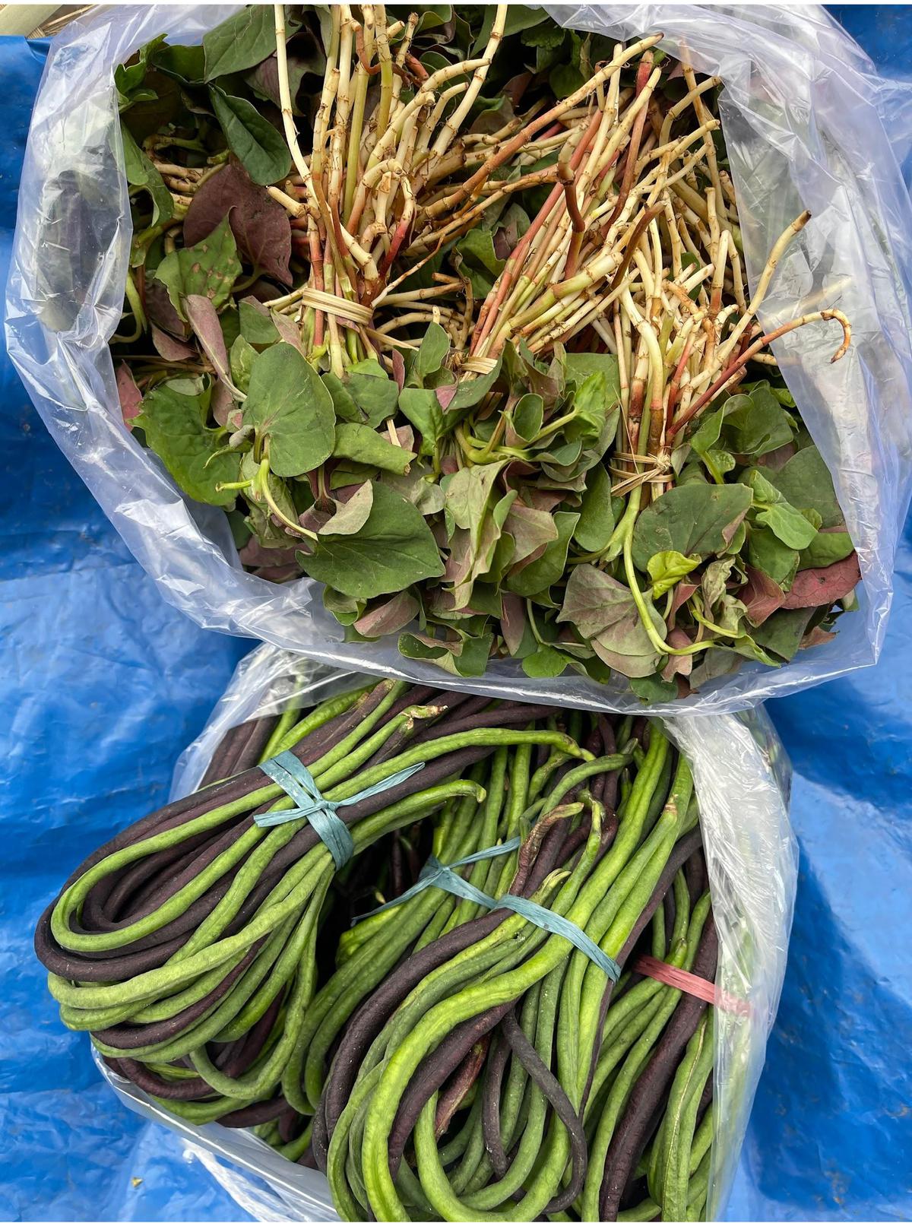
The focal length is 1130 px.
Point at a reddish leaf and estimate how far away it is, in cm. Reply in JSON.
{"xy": [243, 220], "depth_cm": 43.4}
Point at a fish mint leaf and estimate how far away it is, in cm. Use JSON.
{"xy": [378, 550], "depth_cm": 40.4}
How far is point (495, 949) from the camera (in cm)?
40.6
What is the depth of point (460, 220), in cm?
42.1
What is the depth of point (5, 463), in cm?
51.2
